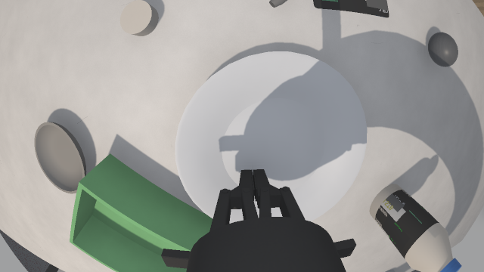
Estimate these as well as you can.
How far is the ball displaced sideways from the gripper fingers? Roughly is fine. right 20 centimeters
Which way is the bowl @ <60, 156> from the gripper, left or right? left
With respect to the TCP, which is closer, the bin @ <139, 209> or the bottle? the bin
